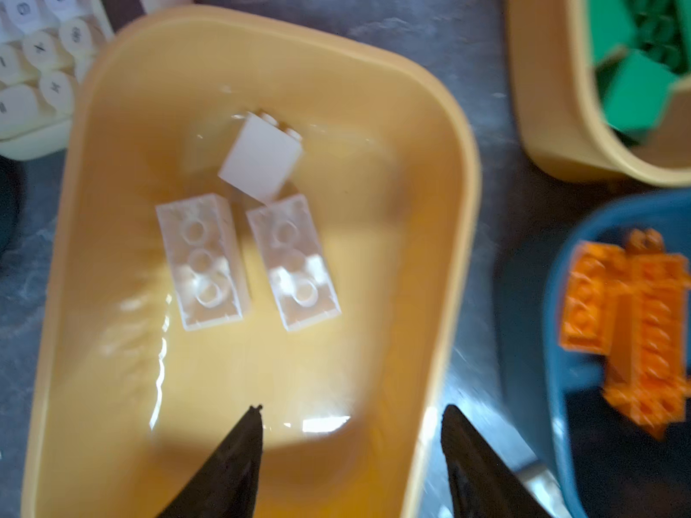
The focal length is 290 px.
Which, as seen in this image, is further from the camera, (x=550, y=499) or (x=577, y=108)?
(x=550, y=499)

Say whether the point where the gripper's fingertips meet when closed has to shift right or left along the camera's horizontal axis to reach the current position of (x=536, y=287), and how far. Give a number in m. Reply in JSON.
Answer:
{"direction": "right", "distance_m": 0.089}

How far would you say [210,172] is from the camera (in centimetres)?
17.5

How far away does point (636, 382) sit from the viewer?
0.177m

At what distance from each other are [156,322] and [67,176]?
8.8cm

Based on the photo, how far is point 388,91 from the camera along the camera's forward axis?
0.129 meters

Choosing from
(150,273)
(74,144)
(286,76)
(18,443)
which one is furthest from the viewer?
(18,443)

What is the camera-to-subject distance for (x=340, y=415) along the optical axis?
0.187 m

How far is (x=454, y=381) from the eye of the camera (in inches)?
7.56

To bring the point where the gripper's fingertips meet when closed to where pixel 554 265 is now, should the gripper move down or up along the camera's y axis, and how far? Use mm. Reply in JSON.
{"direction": "up", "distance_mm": 47}

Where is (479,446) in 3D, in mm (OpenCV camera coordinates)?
(34, 45, 74)

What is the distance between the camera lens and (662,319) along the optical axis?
176 mm

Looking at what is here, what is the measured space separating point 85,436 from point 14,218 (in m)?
0.123

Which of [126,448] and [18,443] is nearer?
[126,448]

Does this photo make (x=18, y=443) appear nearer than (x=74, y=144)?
No

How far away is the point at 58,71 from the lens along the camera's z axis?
14.7 cm

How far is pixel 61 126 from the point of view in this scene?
15.4cm

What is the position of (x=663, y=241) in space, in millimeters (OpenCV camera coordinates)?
(219, -11, 194)

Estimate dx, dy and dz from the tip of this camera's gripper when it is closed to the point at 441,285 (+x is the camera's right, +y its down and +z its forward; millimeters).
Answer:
(41, -39, 34)

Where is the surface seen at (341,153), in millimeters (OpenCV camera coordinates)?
(-2, -61, 177)

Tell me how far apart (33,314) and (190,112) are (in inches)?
5.93

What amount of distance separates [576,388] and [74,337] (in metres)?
0.289

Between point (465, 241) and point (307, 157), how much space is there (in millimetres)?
105

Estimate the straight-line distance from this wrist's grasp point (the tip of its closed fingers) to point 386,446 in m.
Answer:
0.083

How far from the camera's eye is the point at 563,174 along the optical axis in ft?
0.554

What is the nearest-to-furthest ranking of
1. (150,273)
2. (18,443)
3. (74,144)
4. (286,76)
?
(74,144) → (286,76) → (150,273) → (18,443)

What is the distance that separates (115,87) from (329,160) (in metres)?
0.102
